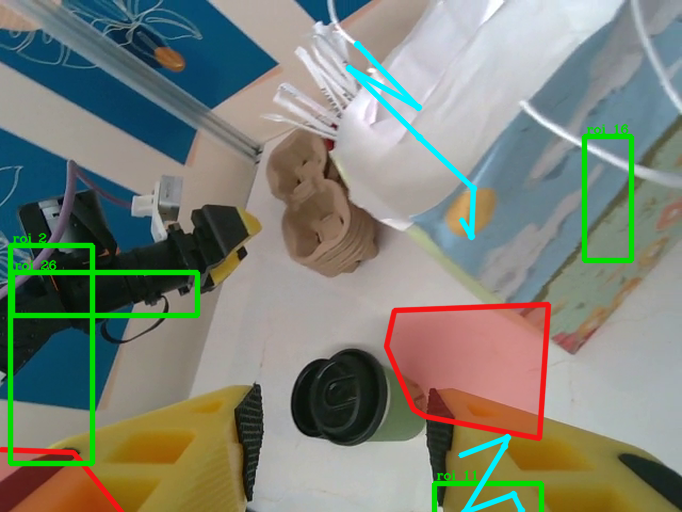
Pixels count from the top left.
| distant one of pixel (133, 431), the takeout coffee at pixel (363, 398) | takeout coffee at pixel (363, 398) |
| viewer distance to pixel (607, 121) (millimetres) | 238 |
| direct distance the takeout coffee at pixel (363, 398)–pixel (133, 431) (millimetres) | 318 |
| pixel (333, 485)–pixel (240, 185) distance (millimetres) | 742 |
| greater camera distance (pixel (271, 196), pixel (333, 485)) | pixel (271, 196) |
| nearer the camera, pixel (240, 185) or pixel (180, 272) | pixel (180, 272) |
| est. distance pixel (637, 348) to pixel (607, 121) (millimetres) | 212 |
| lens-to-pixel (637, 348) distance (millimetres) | 347 |
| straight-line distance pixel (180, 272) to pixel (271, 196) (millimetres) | 446 |
